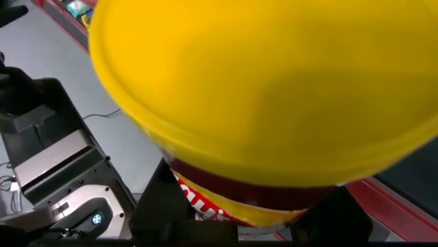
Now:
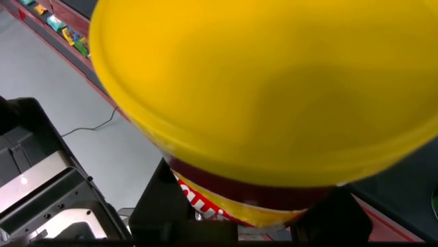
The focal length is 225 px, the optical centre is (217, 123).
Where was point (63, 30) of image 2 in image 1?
[83, 17]
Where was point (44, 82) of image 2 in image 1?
[61, 68]
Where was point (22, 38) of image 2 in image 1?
[41, 24]
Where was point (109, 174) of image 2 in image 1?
[120, 160]
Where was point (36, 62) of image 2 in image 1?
[54, 48]
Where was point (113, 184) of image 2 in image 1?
[123, 170]
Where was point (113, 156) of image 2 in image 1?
[125, 143]
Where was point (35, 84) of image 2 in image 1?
[52, 69]
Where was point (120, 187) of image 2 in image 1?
[130, 173]
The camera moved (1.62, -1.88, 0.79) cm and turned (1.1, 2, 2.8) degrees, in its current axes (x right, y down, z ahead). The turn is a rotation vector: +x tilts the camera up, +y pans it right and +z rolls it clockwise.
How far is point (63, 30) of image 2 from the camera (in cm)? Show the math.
Same point in image 1: (83, 17)
Lens distortion: small
Corrected for the turn = (83, 17) rotated by (-1.1, -2, -2.8) degrees = (68, 27)
Parallax in x = 68 − 63 = 5 px, too small to triangulate
Depth by eye ≈ 103.7 cm
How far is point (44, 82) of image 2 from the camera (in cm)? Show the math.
Same point in image 1: (61, 68)
Lens distortion: small
Corrected for the turn = (61, 68) rotated by (-1.1, -2, -2.8) degrees = (47, 79)
Parallax in x = 47 − 44 = 3 px, too small to triangulate
Depth by eye ≈ 158.3 cm
